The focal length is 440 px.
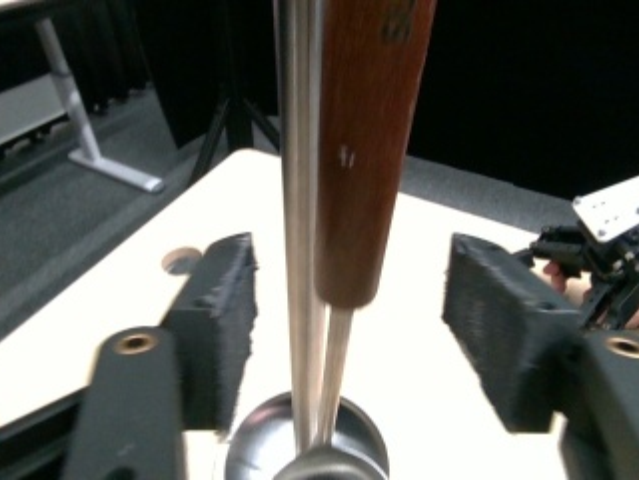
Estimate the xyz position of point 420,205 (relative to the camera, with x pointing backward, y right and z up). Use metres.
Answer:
(-0.598, 0.138, 0.048)

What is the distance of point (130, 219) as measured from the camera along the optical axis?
1.560 meters

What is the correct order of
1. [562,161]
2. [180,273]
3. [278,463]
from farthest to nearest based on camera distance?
[562,161] → [180,273] → [278,463]

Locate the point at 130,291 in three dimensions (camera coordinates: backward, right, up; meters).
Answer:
(-0.473, -0.207, -0.056)

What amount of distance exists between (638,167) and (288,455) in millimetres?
1359

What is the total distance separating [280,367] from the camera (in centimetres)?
41.1

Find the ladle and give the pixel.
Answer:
[368,151]

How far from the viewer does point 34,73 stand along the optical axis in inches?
63.25

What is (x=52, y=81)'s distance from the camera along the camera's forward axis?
1.584 m

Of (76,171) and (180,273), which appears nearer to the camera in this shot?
(180,273)

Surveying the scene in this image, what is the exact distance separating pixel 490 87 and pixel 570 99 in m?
0.216

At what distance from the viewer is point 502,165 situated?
1417 mm

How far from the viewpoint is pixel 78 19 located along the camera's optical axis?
188.8 cm

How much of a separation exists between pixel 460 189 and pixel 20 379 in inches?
55.32

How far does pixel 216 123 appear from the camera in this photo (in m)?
1.530

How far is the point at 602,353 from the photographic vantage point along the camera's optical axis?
6.3cm

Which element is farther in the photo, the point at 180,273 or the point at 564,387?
the point at 180,273

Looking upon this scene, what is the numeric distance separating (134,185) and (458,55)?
124.4 cm
